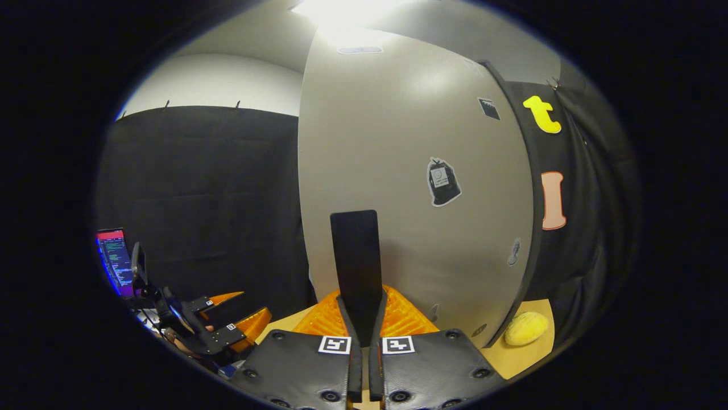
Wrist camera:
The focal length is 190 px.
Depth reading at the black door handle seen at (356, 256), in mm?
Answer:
Roughly 127 mm
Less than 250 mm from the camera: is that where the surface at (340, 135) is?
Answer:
Yes
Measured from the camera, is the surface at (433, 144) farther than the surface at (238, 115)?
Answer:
No
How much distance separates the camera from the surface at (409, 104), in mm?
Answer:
Roughly 150 mm
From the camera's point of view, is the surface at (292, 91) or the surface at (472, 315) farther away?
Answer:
The surface at (292, 91)
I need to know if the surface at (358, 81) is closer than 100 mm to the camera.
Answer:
No
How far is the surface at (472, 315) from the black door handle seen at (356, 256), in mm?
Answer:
Roughly 153 mm
